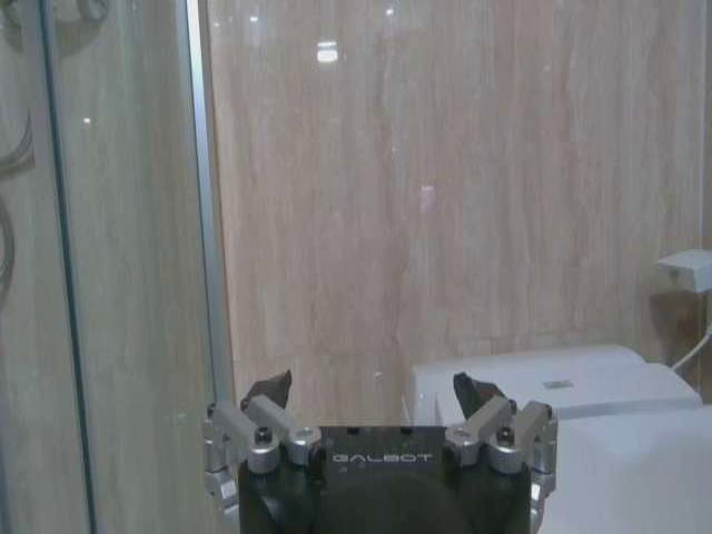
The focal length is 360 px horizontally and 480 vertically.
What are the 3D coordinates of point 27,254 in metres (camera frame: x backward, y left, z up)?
(-0.719, 0.659, 0.028)

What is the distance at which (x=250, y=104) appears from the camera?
73.9 centimetres

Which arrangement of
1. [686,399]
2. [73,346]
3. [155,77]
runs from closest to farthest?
1. [73,346]
2. [686,399]
3. [155,77]

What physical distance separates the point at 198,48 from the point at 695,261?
3.151 feet

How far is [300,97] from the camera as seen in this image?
2.414 ft

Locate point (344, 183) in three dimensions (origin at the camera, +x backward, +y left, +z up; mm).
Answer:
(-738, 26, 138)

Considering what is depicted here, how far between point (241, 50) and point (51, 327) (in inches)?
22.28

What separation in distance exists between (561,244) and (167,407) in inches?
32.53

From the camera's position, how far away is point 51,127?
36.7 centimetres

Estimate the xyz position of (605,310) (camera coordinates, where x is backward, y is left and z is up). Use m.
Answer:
(-0.749, -0.525, -0.060)

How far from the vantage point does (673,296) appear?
0.74m

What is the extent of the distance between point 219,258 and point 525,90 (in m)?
0.67

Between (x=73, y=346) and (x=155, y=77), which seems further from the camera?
(x=155, y=77)

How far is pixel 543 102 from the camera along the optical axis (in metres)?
0.73

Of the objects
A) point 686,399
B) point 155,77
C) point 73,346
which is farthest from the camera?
point 155,77

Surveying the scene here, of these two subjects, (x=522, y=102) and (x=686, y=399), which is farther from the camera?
(x=522, y=102)

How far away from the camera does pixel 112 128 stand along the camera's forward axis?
2.297 feet

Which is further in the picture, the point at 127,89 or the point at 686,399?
the point at 127,89

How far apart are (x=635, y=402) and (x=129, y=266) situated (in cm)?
87.7

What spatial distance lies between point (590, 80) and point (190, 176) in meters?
0.82

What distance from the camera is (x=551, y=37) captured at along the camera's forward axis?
733mm

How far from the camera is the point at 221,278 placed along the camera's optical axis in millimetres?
725

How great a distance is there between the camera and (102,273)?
0.71 metres
